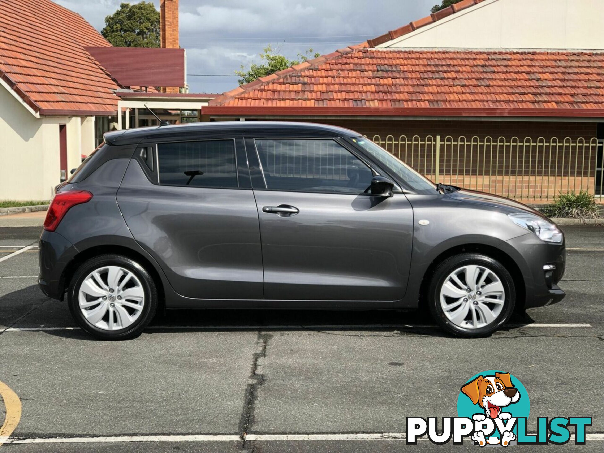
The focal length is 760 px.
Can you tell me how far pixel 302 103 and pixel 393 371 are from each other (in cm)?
1298

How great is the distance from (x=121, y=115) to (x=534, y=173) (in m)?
13.1

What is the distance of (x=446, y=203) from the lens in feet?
20.3

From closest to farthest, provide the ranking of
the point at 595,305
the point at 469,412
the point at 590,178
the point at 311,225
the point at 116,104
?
1. the point at 469,412
2. the point at 311,225
3. the point at 595,305
4. the point at 590,178
5. the point at 116,104

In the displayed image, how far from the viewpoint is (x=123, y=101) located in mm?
23047

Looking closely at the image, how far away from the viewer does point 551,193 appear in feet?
59.9

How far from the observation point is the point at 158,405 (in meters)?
4.73

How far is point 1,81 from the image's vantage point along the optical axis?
17.4 metres

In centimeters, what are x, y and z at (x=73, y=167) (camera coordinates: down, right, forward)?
(-168, -646, 2144)

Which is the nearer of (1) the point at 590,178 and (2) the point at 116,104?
(1) the point at 590,178

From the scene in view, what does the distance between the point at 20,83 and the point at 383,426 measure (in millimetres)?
15786

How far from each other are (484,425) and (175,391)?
78.5 inches

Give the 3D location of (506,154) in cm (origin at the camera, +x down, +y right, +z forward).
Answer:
(-177, 499, 1848)

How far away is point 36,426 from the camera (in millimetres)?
4418

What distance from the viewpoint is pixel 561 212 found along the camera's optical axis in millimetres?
15711

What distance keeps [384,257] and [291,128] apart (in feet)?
4.44

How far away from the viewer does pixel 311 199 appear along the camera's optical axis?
6.16m

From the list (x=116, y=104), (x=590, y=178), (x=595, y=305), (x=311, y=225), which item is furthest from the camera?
(x=116, y=104)

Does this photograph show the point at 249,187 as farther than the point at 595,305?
No

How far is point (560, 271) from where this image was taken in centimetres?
630

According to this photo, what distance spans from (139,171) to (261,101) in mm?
11878

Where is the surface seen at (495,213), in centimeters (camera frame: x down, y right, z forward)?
(-11, 157, 616)

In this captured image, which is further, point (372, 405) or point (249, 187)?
point (249, 187)
